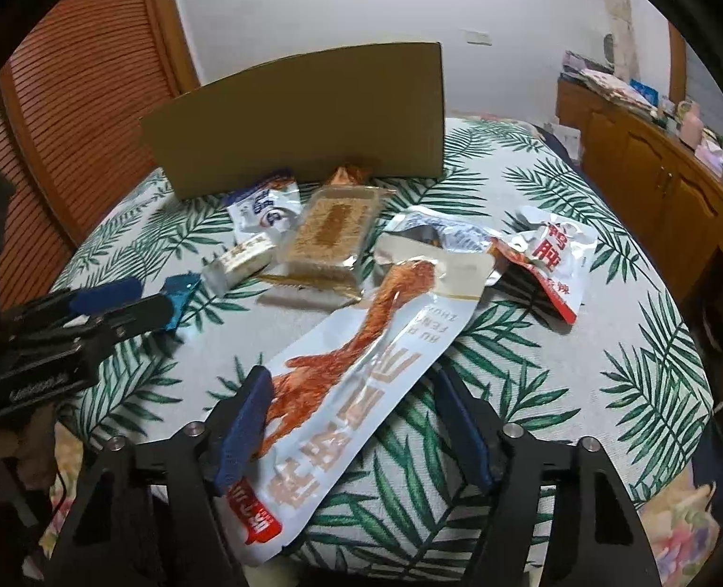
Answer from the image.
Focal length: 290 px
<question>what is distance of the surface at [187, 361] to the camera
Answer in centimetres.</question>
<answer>Seen from the camera, the surface at [187, 361] lies at a depth of 14.4 centimetres.</answer>
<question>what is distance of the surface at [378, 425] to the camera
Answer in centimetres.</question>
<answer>Seen from the camera, the surface at [378, 425] lies at a depth of 10.2 centimetres.</answer>
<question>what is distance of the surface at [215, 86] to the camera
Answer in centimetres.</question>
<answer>Seen from the camera, the surface at [215, 86] lies at a depth of 18.0 centimetres.</answer>
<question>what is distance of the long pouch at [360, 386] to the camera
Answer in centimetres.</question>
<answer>Seen from the camera, the long pouch at [360, 386] lies at a depth of 11.2 centimetres.</answer>
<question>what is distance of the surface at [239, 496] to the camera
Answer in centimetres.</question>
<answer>Seen from the camera, the surface at [239, 496] lies at a depth of 8.6 centimetres.</answer>
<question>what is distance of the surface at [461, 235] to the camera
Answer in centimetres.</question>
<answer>Seen from the camera, the surface at [461, 235] lies at a depth of 16.1 centimetres.</answer>
